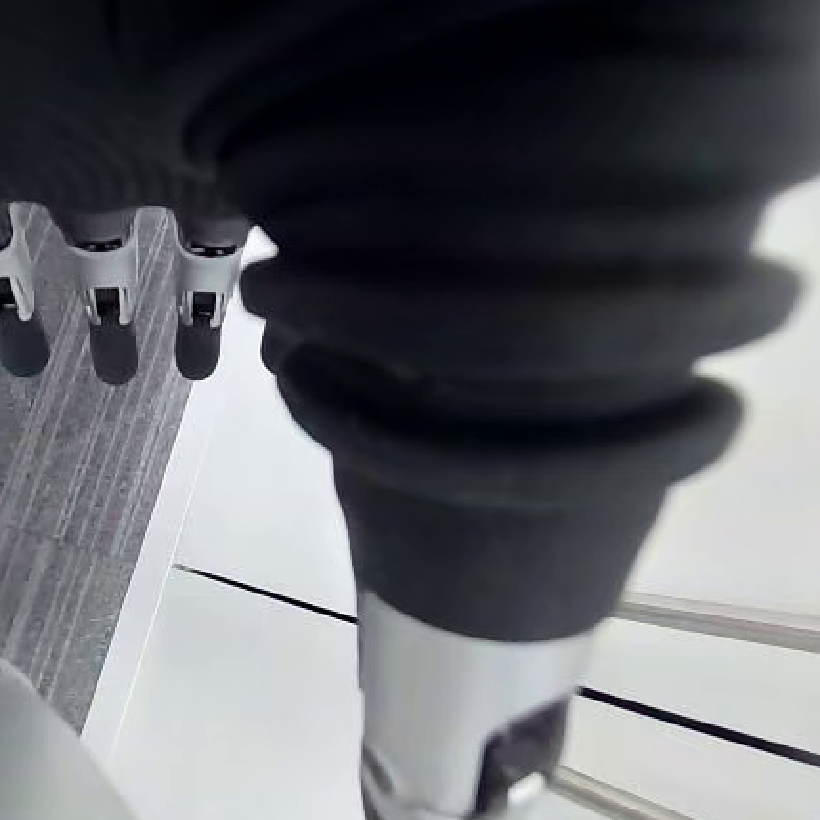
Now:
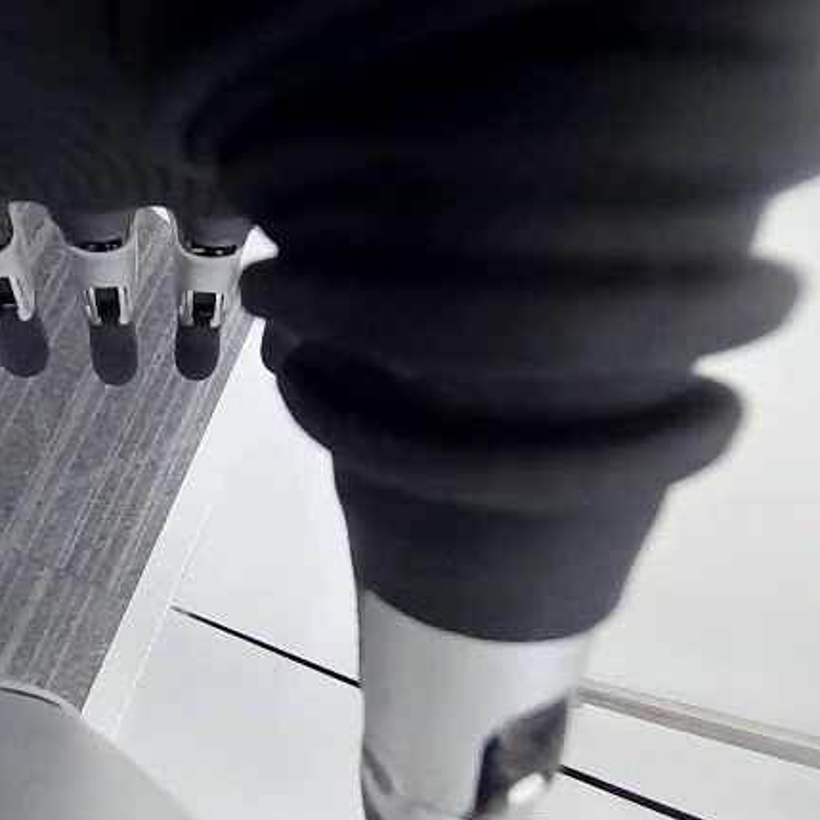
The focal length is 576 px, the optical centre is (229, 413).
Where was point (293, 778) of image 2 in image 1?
[304, 723]
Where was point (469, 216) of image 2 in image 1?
on the gripper
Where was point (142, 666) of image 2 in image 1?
[153, 626]
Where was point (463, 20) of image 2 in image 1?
on the gripper
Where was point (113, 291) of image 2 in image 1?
on the gripper
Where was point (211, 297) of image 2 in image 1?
on the gripper
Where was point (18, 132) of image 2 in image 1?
on the gripper
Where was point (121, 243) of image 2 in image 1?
on the gripper
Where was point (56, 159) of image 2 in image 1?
on the gripper
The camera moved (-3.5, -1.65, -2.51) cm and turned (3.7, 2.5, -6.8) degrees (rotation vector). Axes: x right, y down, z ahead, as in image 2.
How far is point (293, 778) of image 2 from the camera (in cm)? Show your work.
Same point in image 1: (304, 723)
Lens distortion: small
Corrected for the turn = (304, 723) rotated by (-3.7, -2.5, 6.8) degrees = (240, 777)
Disparity in x = 240 - 293 = -53 px
Pixels from centre = 240 - 229 = 11 px
Depth = (focal length · move right - pixels from centre · move ahead) / disparity = (576 · (-3.5) - 11 · (-2.51)) / (-53) = (-2016 - (-27.61)) / (-53) = -1988.39 / (-53) = 37.5 cm
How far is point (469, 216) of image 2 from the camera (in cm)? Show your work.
Same point in image 1: it moves with the camera, so can't triangulate
Depth by eye ≈ 4.6 cm
